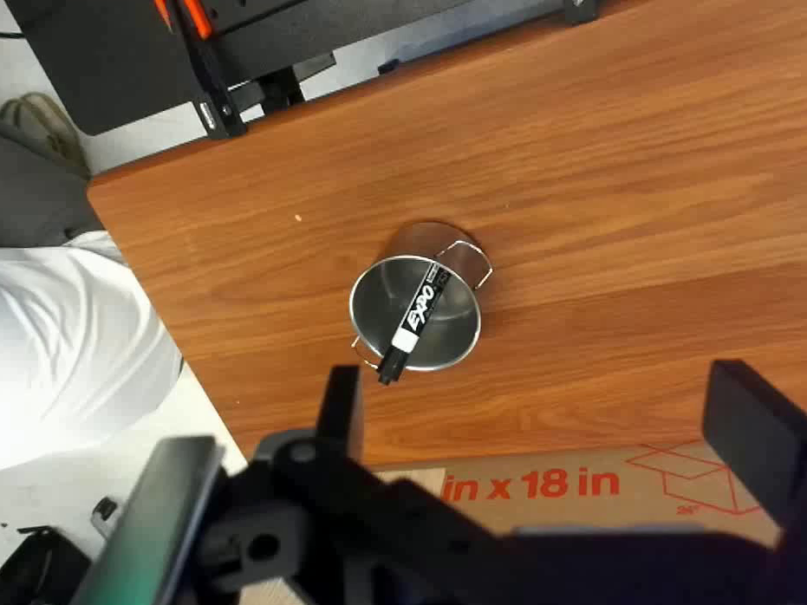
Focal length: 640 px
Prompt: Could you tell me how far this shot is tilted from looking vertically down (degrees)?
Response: 35 degrees

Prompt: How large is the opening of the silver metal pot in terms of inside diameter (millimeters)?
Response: 90 mm

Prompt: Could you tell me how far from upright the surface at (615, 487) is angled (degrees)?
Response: 8 degrees

